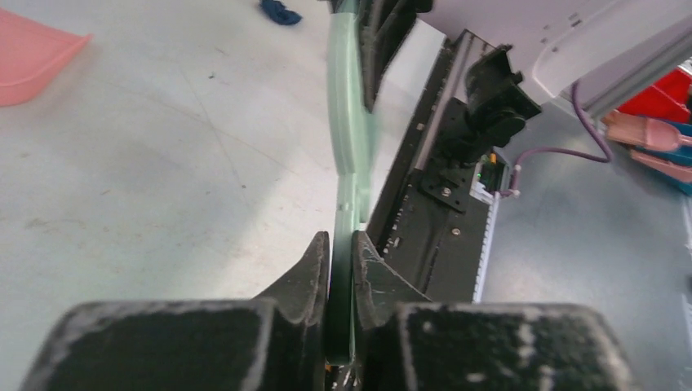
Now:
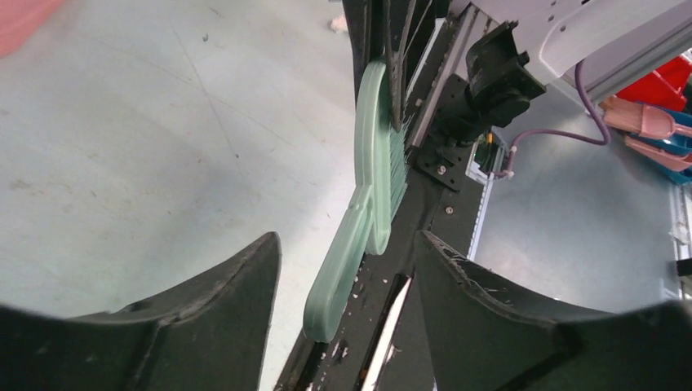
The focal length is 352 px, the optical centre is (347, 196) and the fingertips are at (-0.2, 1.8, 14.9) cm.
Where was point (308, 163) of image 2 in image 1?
[313, 190]
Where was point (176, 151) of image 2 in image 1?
[185, 184]
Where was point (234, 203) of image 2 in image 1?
[242, 233]
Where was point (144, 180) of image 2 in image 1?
[154, 214]
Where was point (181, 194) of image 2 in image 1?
[190, 226]
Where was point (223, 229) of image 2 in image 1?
[231, 259]
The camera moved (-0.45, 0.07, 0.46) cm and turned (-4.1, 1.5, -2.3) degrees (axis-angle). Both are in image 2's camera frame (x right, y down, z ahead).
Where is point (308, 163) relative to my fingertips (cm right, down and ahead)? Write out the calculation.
In image 1: (313, 190)
Lens distortion: small
With the camera's turn undone = (313, 190) rotated by (4.1, -1.5, 2.3) degrees = (304, 163)
Parallax in x = 304 − 308 = -4 px, too small to triangulate
Depth by eye ≈ 39.7 cm
Right of the camera = (x − centre x) × depth / focal length = (308 − 347) × 39.7 / 352 = -4.4 cm
Down from the camera = (y − centre y) × depth / focal length = (163 − 196) × 39.7 / 352 = -3.7 cm
Offset = (right, down, depth) − fingertips = (-4.4, -3.7, 39.7) − (-0.2, 1.8, 14.9) = (-4.2, -5.5, 24.8) cm
Would closing now pinch that exact spot? no
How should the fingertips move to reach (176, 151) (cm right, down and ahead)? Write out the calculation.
In image 1: (185, 184)
Lens distortion: small
With the camera's turn undone = (185, 184) rotated by (4.1, -1.5, 2.3) degrees = (174, 152)
Parallax in x = 174 − 176 = -2 px, too small to triangulate
Depth by eye ≈ 34.6 cm
Right of the camera ≈ -17.0 cm
Down from the camera ≈ -4.5 cm
Offset = (right, down, depth) − fingertips = (-17.0, -4.5, 34.6) − (-0.2, 1.8, 14.9) = (-16.8, -6.3, 19.7) cm
Would closing now pinch that exact spot? no
